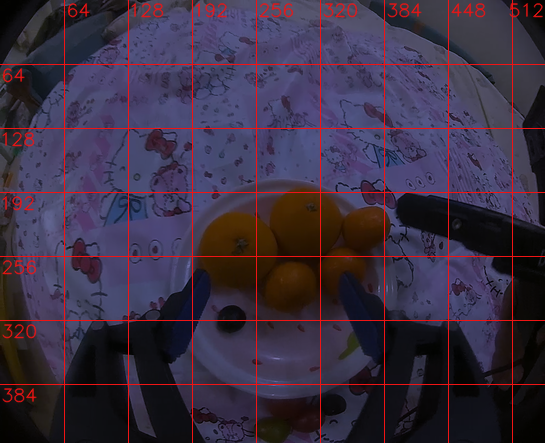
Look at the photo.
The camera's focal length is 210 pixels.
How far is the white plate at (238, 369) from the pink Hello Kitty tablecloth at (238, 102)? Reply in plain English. Around 30.4 centimetres, point to point.
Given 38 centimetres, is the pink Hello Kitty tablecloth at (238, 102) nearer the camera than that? Yes
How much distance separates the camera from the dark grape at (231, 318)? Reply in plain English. That's 15.4 centimetres.
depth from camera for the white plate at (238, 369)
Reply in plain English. Roughly 13.1 centimetres from the viewpoint.
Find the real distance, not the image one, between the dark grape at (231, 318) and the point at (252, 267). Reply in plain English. It's about 4.9 centimetres.
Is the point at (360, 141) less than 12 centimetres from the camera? No
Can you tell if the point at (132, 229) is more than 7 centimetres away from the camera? Yes
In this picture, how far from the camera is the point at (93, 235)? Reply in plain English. The depth is 15.2 centimetres.
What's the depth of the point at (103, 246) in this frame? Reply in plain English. The point at (103, 246) sits about 15.3 centimetres away.
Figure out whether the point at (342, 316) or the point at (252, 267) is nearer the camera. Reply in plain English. The point at (252, 267) is in front.
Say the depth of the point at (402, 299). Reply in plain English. The point at (402, 299) sits about 18.0 centimetres away.
